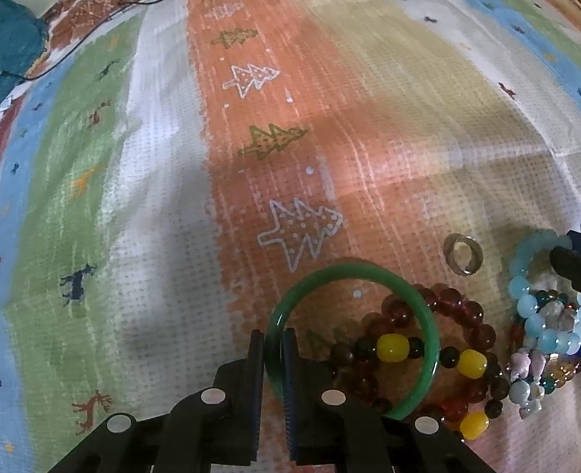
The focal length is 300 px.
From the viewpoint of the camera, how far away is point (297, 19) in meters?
0.227

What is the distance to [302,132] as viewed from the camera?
172 millimetres

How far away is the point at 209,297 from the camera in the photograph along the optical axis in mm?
138

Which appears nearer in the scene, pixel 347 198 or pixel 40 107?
pixel 347 198

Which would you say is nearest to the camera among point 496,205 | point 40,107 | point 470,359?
point 470,359

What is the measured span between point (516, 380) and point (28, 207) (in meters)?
0.357

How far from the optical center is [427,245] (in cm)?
13.8

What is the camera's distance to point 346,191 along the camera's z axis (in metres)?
0.153

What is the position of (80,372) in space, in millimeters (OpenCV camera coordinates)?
(-119, 75, 127)

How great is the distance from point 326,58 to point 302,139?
0.087 metres

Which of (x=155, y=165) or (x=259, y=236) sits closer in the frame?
(x=259, y=236)

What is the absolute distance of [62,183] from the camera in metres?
0.189

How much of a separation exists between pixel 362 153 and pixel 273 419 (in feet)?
0.458

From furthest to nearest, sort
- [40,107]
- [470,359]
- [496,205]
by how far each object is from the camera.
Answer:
[40,107]
[496,205]
[470,359]

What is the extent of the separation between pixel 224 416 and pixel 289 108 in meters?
0.174

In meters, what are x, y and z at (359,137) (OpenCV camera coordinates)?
(0.039, -0.057, 0.162)

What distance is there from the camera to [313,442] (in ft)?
0.186

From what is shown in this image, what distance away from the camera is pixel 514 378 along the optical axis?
95 mm

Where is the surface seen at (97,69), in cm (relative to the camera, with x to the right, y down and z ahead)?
(-21.4, -19.9, 25.5)

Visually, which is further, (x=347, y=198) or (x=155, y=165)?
(x=155, y=165)

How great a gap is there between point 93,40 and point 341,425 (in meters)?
0.515

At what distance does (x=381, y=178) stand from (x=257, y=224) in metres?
0.069

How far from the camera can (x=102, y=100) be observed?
0.224 meters
